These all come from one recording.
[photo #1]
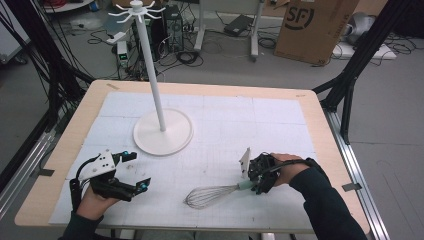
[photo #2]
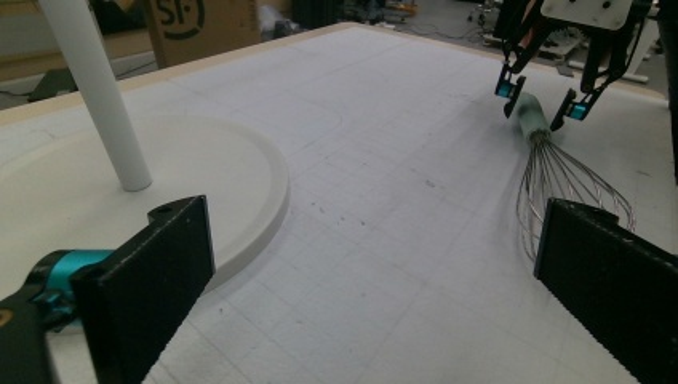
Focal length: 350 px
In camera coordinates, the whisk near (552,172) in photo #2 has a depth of 30.3 cm.
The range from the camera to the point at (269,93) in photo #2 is 40.0 cm.
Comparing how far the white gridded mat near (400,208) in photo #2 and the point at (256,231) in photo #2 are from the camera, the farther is the white gridded mat near (400,208) in photo #2.
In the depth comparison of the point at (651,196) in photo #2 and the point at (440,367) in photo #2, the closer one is the point at (440,367) in photo #2.
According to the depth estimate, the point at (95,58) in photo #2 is 18.5 cm from the camera.
